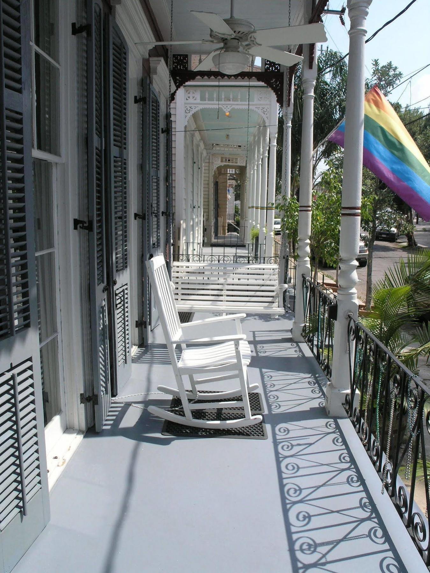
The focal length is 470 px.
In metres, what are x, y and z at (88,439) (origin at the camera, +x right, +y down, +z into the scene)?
(-0.76, 0.92, 2.82)

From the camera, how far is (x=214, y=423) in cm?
296

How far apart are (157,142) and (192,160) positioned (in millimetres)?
7708

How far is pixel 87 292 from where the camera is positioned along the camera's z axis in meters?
2.81

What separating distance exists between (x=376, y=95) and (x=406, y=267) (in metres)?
1.66

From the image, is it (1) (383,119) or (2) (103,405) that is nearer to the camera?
(2) (103,405)

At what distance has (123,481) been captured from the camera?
2436mm

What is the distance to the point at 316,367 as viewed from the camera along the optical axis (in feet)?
13.9

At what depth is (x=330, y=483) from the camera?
7.99ft

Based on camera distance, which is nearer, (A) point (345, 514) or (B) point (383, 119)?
(A) point (345, 514)

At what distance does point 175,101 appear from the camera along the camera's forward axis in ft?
31.7

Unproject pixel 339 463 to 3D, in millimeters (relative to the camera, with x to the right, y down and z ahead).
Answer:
(696, 986, 2631)

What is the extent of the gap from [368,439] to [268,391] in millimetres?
1090

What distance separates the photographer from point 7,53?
1.66 metres

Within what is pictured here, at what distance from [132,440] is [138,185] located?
2517mm

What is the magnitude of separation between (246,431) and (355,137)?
1974 millimetres

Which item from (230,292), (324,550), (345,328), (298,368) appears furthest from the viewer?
(230,292)

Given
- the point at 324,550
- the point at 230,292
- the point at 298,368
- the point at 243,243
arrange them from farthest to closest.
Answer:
the point at 243,243 > the point at 230,292 > the point at 298,368 > the point at 324,550

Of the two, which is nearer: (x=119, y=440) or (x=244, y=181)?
(x=119, y=440)

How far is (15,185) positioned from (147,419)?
1921 mm

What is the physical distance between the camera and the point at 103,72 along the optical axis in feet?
9.81

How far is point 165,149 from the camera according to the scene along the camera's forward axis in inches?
229

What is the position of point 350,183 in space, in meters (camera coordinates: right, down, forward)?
(0.87, -0.66, 3.01)
